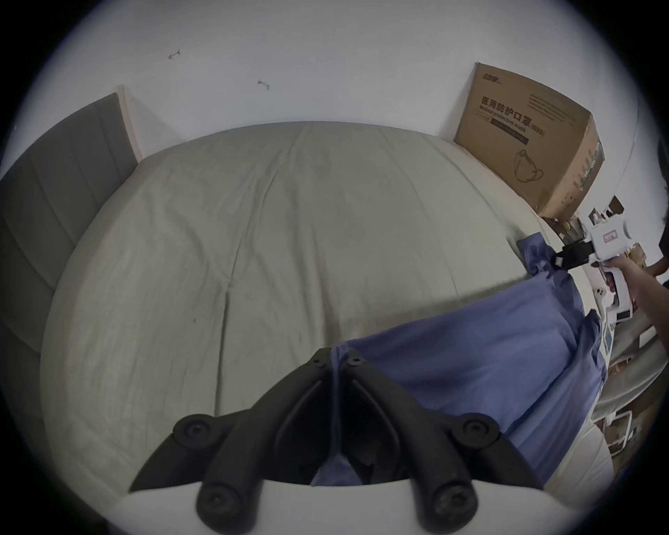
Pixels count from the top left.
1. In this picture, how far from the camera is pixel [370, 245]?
24.8 cm.
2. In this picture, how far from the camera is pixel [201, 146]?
47.2 cm.
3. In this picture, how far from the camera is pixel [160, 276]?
19.2 cm.
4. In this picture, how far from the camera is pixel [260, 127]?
57.0 cm.
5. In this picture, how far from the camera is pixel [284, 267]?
21.6 cm.
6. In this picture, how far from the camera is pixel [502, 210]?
37.8 cm.
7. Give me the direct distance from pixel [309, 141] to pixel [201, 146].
37.1 cm.
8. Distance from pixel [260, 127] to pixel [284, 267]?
65.8 cm.
